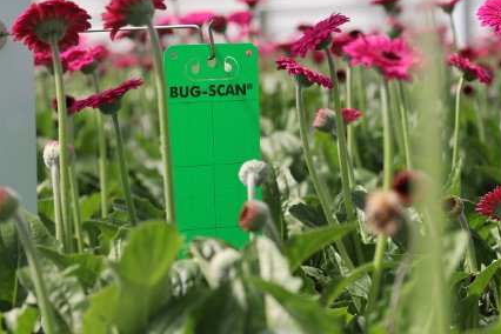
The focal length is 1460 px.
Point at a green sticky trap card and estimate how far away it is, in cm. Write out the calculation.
Position in the image: (212, 135)
Edge pixels: (209, 234), (216, 46)
Apparent size = sqrt((216 - 209)^2 + (234 - 46)^2) = 188 px
Real size: about 21.2 cm
Depth = focal length * real size / apparent size = 1460 * 21.2 / 188 = 164.6 cm
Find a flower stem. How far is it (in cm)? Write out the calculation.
Position in the image: (61, 146)
Edge pixels: (54, 40), (68, 252)
Apparent size = sqrt((68 - 54)^2 + (252 - 40)^2) = 212 px
Real size: about 21.9 cm
Depth = focal length * real size / apparent size = 1460 * 21.9 / 212 = 150.8 cm
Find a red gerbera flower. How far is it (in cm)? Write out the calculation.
Position in the image: (51, 25)
Edge pixels: (11, 32), (89, 17)
Apparent size = sqrt((89 - 11)^2 + (32 - 17)^2) = 79 px
Real size: about 8.1 cm
Depth = focal length * real size / apparent size = 1460 * 8.1 / 79 = 149.7 cm
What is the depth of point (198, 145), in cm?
163.8
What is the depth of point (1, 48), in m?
1.724
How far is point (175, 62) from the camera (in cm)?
163.5
